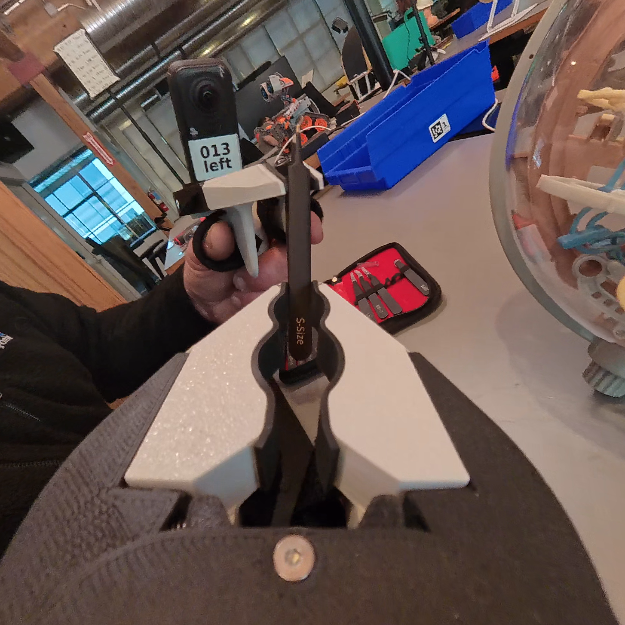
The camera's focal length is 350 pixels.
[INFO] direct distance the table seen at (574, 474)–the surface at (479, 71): 69.1 centimetres.
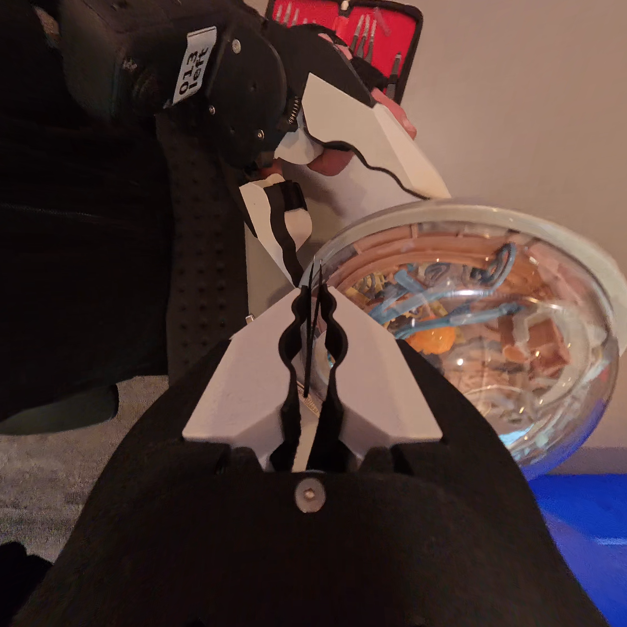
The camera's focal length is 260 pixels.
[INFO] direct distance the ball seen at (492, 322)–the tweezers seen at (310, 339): 9.5 centimetres.
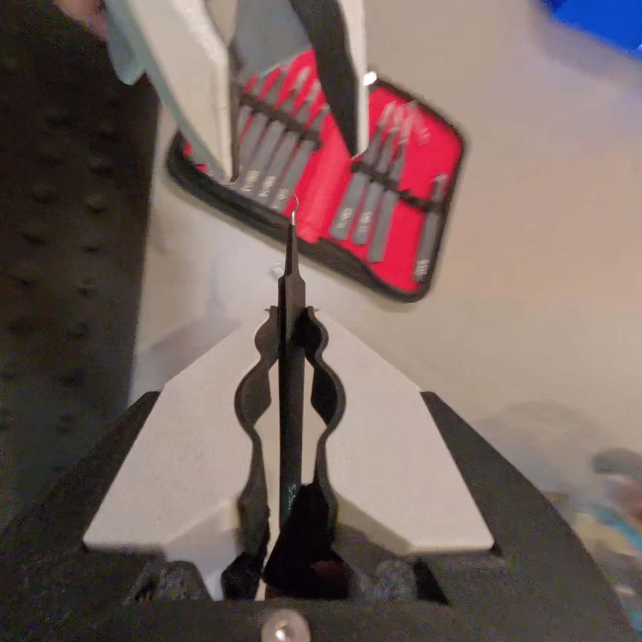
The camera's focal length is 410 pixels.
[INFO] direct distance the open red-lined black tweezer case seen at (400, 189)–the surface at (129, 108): 18.3 centimetres.
